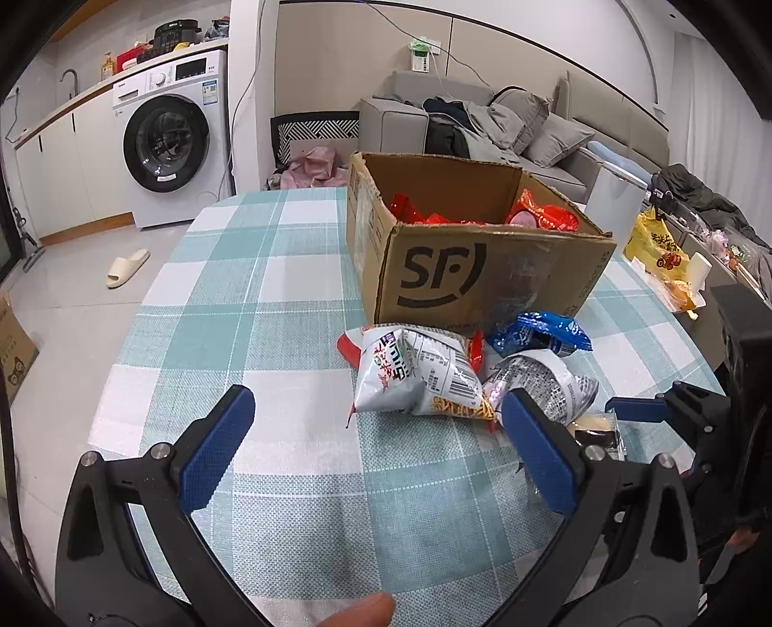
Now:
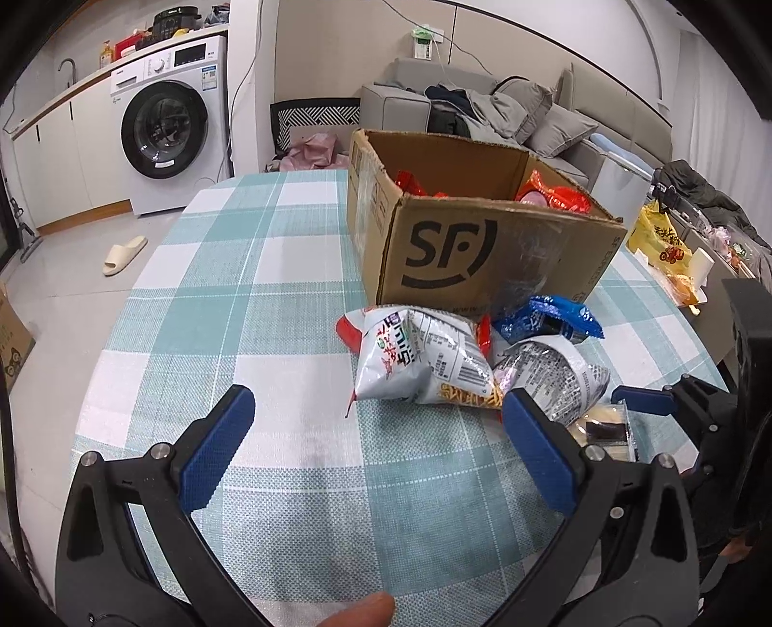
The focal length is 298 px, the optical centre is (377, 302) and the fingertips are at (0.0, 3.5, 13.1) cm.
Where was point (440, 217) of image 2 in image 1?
[431, 243]
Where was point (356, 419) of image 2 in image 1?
[356, 430]
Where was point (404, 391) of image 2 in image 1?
[400, 404]
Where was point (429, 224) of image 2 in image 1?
[422, 250]
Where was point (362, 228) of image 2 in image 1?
[361, 250]
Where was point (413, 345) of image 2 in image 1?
[407, 362]
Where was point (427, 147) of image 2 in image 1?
[423, 168]
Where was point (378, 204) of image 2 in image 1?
[374, 229]
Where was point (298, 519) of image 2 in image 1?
[302, 521]
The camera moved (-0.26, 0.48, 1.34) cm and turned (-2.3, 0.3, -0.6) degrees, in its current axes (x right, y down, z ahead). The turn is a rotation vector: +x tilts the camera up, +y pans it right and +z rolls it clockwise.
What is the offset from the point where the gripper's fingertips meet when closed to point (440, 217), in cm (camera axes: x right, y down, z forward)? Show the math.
Same point in image 1: (431, 243)
Lens distortion: too large to triangulate
Depth by eye ~ 14.8 cm
Right of the camera ~ 3.2 cm
Down from the camera ~ -4.4 cm
Offset = (right, down, depth) - fingertips = (3.2, -4.4, 14.8) - (0.0, 3.5, 13.1) = (3.2, -7.9, 1.7) cm
Between the fingers? no
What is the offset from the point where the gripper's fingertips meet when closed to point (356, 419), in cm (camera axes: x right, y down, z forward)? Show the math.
Same point in image 1: (356, 430)
Lens distortion: small
Corrected for the turn = (356, 430) rotated by (2.3, -0.3, 0.6) degrees = (354, 416)
Parallax in y = 416 - 419 = -3 px, too small to triangulate
Depth by eye ~ 16.4 cm
Right of the camera ~ -1.2 cm
Down from the camera ~ 6.9 cm
Offset = (right, down, depth) - fingertips = (-1.2, 6.9, 16.4) - (0.0, 3.5, 13.1) = (-1.2, 3.4, 3.3) cm
Between the fingers? no
